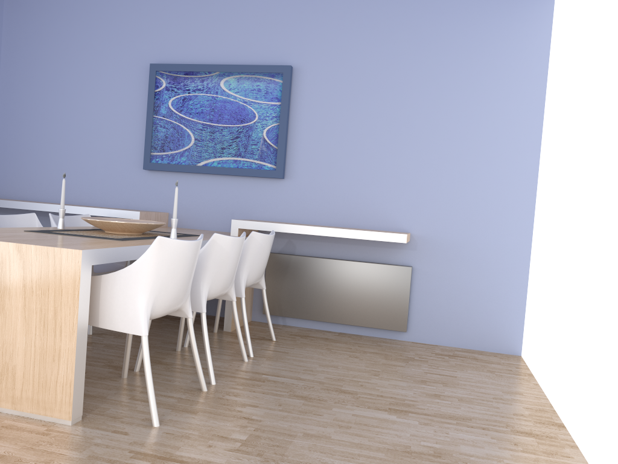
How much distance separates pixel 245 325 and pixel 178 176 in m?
1.76

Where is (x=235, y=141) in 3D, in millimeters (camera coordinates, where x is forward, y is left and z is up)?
(4396, 607, 746)

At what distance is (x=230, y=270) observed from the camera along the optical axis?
119 inches

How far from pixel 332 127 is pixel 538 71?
1565 millimetres

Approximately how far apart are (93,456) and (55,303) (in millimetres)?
629

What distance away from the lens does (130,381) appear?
276 centimetres

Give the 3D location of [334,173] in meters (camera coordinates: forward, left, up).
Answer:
(4.28, -0.20, 0.47)

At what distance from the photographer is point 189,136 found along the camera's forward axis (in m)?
4.49

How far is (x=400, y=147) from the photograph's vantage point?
415 cm

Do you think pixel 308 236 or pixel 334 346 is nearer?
pixel 334 346

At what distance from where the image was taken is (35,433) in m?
2.09

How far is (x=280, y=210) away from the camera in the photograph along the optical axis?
4388 millimetres

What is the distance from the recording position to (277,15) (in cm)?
436

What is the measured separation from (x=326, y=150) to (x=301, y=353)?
5.37 feet

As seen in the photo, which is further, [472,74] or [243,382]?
[472,74]

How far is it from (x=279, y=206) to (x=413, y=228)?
43.1 inches

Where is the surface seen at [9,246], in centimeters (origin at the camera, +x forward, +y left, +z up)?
(223, 125, -6)

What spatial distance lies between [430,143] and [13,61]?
387 centimetres

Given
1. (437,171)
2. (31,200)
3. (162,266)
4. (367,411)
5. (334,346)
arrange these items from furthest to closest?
(31,200), (437,171), (334,346), (367,411), (162,266)

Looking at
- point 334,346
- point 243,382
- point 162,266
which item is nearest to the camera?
point 162,266

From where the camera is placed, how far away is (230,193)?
4.49 meters

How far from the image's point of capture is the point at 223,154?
4422mm

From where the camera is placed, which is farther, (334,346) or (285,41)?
(285,41)
